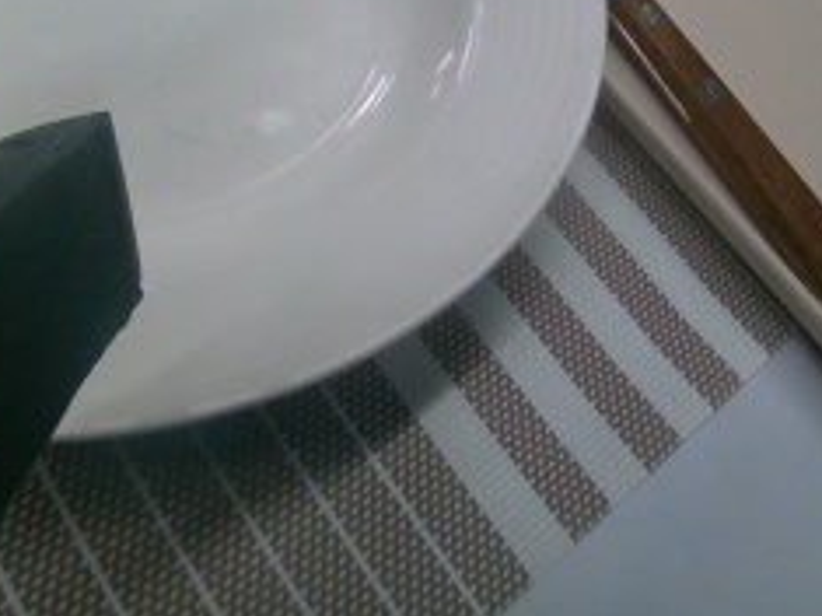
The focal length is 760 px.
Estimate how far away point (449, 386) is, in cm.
16.2
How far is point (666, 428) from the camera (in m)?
0.169
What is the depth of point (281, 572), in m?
0.139
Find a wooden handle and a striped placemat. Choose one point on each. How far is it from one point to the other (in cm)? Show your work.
Wooden handle: at (802, 232), depth ≈ 18.8 cm
Striped placemat: at (376, 502), depth ≈ 14.8 cm
Difference across the image ≈ 11.3 cm
Depth difference = 18.8 − 14.8 = 4.0 cm
Straight-line distance = √(difference across the image² + depth difference²) = √(11.3² + 4.0²) = 12.0 cm
